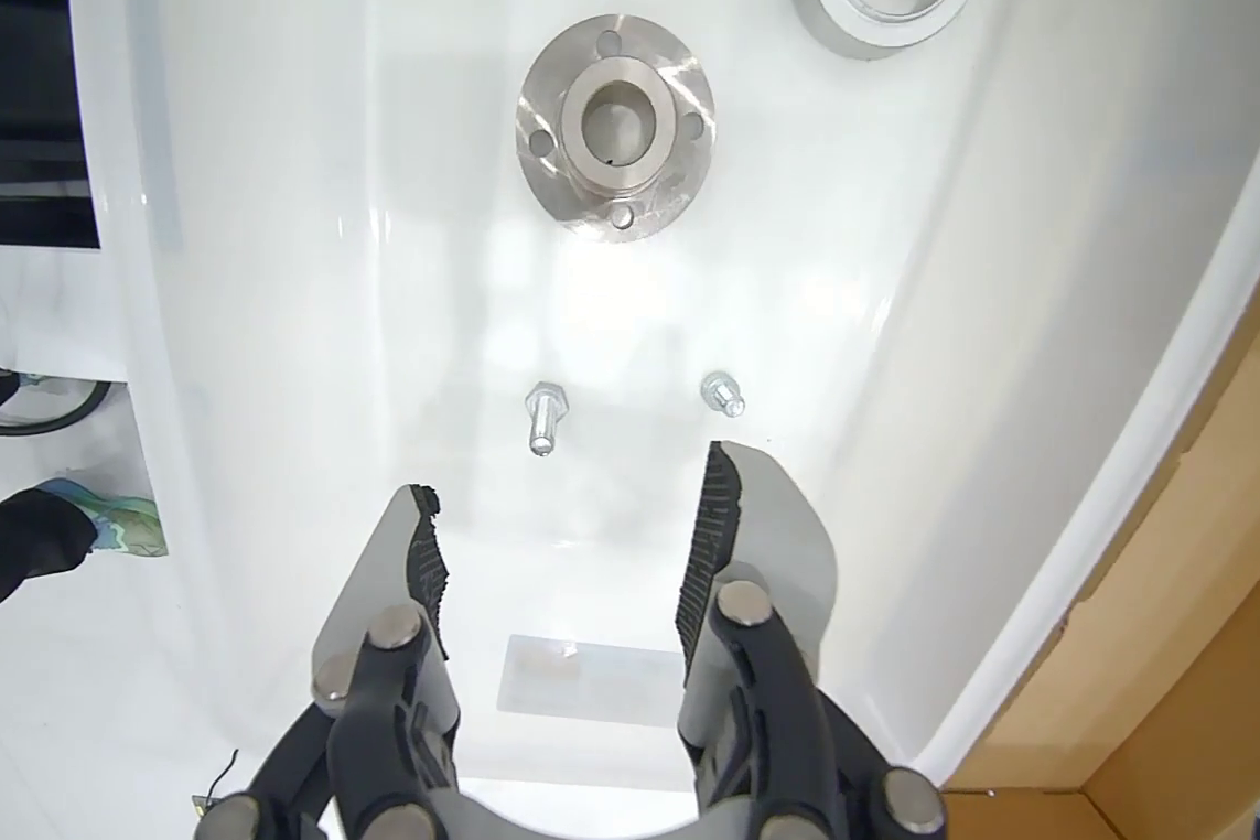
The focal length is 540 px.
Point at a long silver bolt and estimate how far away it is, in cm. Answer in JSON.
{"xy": [545, 402], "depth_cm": 18.4}
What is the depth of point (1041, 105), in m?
0.149
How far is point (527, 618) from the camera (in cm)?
23.9
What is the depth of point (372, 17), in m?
0.136
